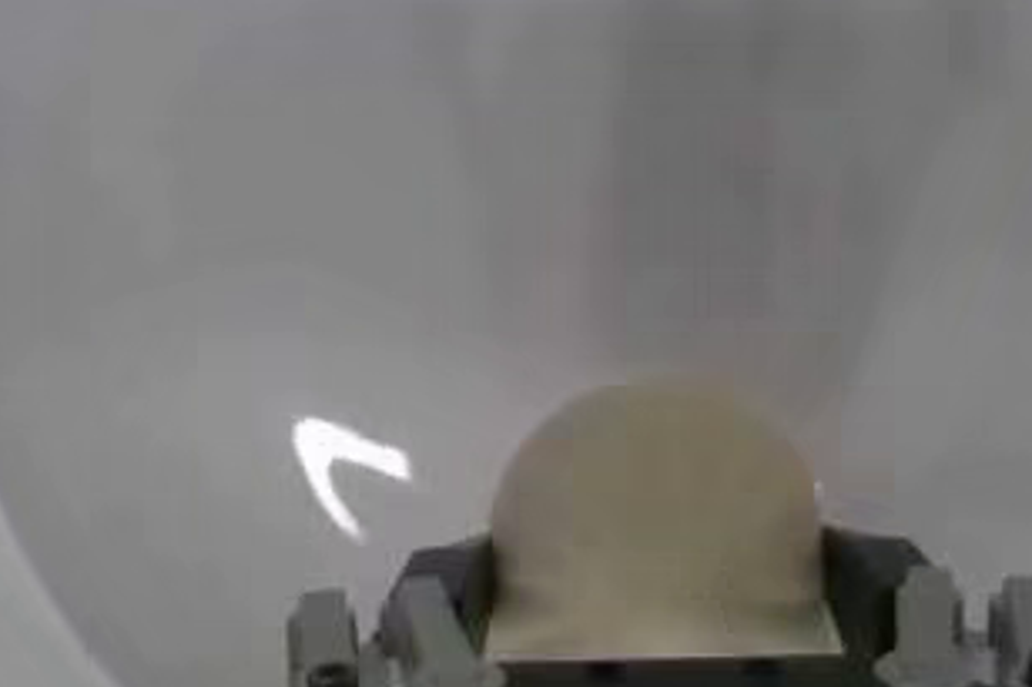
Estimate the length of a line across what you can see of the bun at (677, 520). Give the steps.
True size ≈ 6.8 cm
Edges: (491, 524), (819, 517)
Size in pixels = √((819 - 491)² + (524 - 517)²) = 328 px
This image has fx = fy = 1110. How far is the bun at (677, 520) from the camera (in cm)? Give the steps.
Depth = focal length × true size / size in pixels = 1110 × 6.8 / 328 = 23.0 cm
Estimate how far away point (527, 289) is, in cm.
26.9
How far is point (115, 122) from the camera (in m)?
0.254
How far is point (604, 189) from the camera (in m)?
0.269
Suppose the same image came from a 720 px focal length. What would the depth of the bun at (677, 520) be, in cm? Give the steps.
Depth = focal length × true size / size in pixels = 720 × 6.8 / 328 = 14.9 cm
